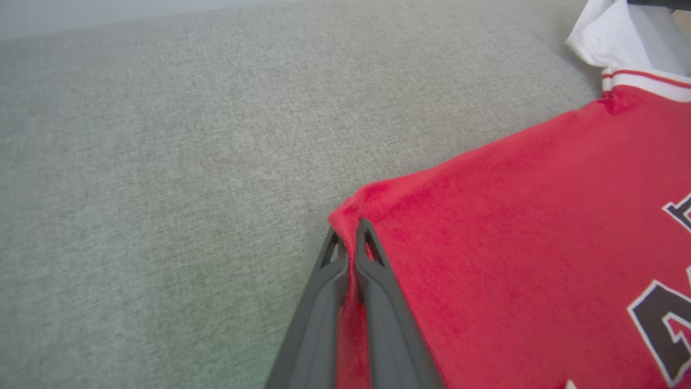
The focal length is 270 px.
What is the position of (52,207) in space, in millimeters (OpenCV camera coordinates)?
(-134, 10, 118)

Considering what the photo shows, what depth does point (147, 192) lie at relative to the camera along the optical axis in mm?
124

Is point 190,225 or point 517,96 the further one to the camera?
point 517,96

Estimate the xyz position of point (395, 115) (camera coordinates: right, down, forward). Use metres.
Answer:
(0.031, -0.042, 0.162)

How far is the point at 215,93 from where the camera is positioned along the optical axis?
16.3 centimetres

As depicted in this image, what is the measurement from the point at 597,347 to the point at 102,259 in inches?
8.16

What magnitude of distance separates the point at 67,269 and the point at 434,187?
0.162 metres

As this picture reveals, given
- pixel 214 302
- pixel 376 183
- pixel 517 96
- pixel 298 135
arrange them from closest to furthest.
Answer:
pixel 214 302 < pixel 376 183 < pixel 298 135 < pixel 517 96

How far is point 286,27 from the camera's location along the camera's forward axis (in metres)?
0.205

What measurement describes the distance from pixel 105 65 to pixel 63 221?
116 millimetres

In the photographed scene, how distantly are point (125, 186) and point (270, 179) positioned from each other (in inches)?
2.69

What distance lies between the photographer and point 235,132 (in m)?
0.147

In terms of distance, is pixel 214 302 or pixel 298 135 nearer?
pixel 214 302

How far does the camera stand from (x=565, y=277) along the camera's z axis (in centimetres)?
11.7

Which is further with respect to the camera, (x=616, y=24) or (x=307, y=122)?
(x=616, y=24)

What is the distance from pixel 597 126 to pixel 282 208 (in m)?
0.205

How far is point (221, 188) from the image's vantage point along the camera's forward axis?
0.127m

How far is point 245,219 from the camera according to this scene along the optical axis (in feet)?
0.393

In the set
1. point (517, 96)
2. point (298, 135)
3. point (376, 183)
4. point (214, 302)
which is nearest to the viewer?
point (214, 302)

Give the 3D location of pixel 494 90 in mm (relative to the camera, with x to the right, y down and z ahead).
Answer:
(106, -67, 186)

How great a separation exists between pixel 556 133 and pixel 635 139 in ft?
0.207

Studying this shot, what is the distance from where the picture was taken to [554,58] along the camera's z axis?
22.4 centimetres

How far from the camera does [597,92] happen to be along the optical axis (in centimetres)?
20.0
